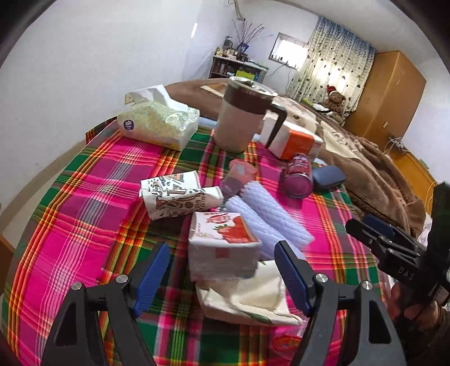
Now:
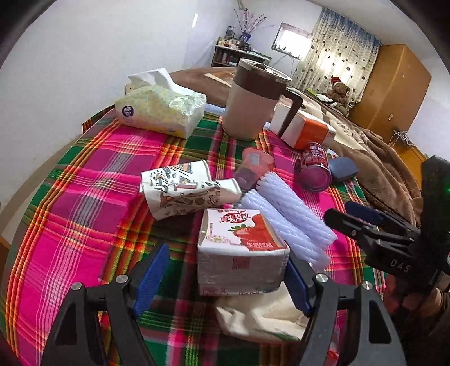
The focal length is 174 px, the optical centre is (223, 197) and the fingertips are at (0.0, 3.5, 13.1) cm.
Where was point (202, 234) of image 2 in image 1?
[192, 231]
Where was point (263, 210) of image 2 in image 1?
[243, 212]
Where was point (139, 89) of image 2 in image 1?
[139, 104]
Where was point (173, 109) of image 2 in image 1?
[169, 125]
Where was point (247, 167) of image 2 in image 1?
[233, 176]
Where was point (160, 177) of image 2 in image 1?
[156, 185]
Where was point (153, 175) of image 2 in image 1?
[151, 183]
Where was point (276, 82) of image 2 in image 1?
[262, 98]
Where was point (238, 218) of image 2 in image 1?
[221, 219]
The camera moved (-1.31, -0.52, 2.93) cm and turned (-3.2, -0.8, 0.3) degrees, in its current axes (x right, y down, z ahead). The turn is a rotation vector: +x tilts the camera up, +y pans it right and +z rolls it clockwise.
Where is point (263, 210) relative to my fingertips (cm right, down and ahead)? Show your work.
Match in image 1: (243, 212)
Lens distortion: small
With the camera's turn undone = (243, 212) rotated by (3.2, 0.8, -0.3) degrees = (245, 202)
Disparity in x = 245 - 263 = -18 px
Pixels from centre = 245 - 223 = 22 px
Depth = (focal length · move right - pixels from centre · move ahead) / disparity = (174 · (-1.31) - 22 · 2.93) / (-18) = (-227.94 - 64.46) / (-18) = -292.4 / (-18) = 16.2 cm
Right of the camera = (x - centre x) · depth / focal length = (263 - 223) · 16.2 / 174 = 3.7 cm
Down from the camera = (y - centre y) · depth / focal length = (210 - 197) · 16.2 / 174 = 1.2 cm
Offset = (right, down, depth) - fingertips = (3.7, 1.2, 16.2) - (0.0, 3.5, 13.1) = (3.7, -2.3, 3.1) cm
Between the fingers? no
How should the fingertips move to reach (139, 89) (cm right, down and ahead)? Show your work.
Match in image 1: (139, 104)
Lens distortion: too large to triangulate
Depth ≈ 21.2 cm
Right of the camera ≈ -13.2 cm
Down from the camera ≈ -17.2 cm
Offset = (right, down, depth) - fingertips = (-13.2, -17.2, 21.2) - (0.0, 3.5, 13.1) = (-13.2, -20.7, 8.1) cm
Between the fingers? no
